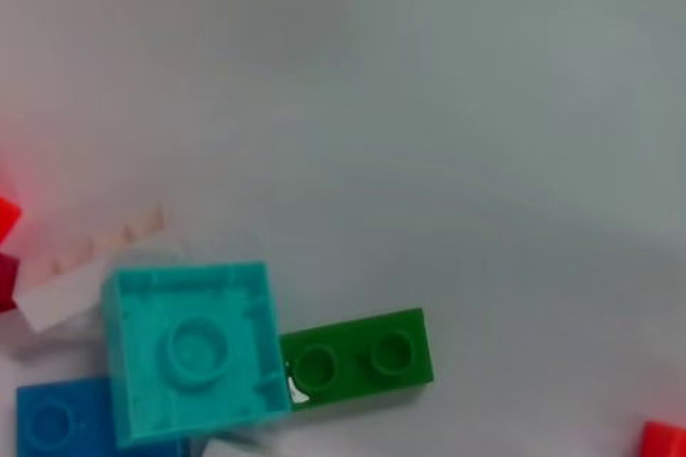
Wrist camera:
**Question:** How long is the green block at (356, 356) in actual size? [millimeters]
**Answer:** approx. 30mm

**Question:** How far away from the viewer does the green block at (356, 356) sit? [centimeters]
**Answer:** approx. 18.1cm

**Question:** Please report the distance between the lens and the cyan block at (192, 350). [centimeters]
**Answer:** approx. 17.2cm

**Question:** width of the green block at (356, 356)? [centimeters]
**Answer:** approx. 1.6cm

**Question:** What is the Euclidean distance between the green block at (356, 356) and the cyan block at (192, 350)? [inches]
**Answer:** approx. 1.3in

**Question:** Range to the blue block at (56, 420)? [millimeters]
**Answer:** approx. 170mm

